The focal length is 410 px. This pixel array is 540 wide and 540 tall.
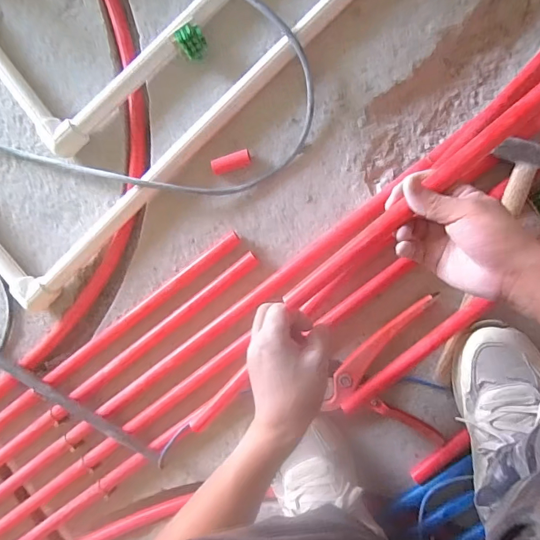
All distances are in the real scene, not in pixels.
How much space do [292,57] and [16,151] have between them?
1.376ft

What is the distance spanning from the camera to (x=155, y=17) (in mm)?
582

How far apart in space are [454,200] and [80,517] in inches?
26.63

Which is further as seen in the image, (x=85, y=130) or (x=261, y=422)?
(x=85, y=130)

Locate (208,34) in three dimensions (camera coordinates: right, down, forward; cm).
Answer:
(-7.8, -30.7, 55.5)

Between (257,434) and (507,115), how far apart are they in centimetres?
37.7

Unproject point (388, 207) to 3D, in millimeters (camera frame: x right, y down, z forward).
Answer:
(122, -64, 413)

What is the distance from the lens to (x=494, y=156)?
47.7 cm

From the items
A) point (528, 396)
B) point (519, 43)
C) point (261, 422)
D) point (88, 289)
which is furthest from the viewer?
point (88, 289)

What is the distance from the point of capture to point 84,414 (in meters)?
0.60

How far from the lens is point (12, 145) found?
63.2 cm

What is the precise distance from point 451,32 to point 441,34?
0.01 m

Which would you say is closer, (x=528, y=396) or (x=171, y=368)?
(x=528, y=396)

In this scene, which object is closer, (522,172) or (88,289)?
(522,172)

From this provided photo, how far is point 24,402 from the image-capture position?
2.053ft

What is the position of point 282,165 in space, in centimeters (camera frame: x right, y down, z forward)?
(1.8, -14.0, 55.6)

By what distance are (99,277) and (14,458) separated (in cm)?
31.4

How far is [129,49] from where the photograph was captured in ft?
1.97

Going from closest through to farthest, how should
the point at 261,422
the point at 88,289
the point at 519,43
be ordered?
the point at 261,422 → the point at 519,43 → the point at 88,289

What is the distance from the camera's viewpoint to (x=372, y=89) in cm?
53.3

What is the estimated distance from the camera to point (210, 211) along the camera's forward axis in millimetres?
572

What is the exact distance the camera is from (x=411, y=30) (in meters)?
0.52

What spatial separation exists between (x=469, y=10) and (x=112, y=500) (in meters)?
0.83
